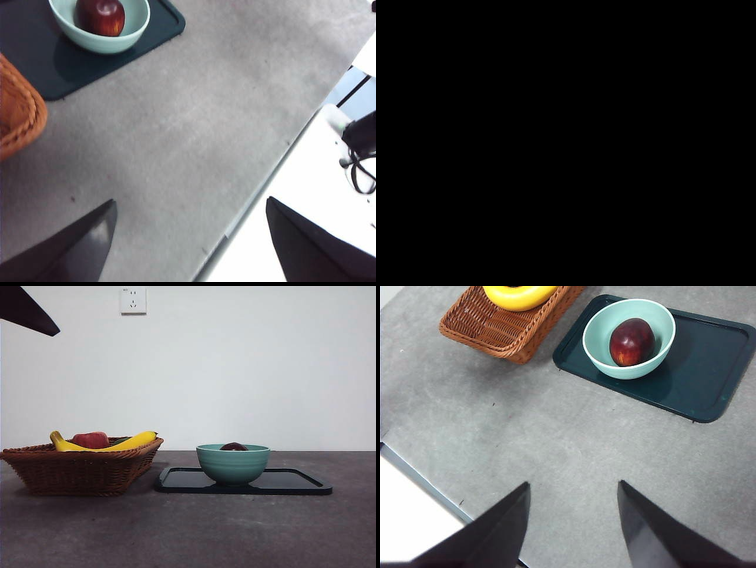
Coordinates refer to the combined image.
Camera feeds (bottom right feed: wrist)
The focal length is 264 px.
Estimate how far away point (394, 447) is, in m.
0.455
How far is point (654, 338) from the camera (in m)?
0.363
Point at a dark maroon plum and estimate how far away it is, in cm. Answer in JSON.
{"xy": [631, 341], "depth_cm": 34.6}
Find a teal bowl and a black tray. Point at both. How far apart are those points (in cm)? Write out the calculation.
Teal bowl: at (598, 351), depth ≈ 38.8 cm
Black tray: at (709, 374), depth ≈ 35.6 cm
Gap across the image ≈ 14.9 cm
Depth gap = 38.8 − 35.6 = 3.2 cm
Total distance = √(gap across the image² + depth gap²) = √(14.9² + 3.2²) = 15.2 cm
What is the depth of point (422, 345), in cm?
56.3
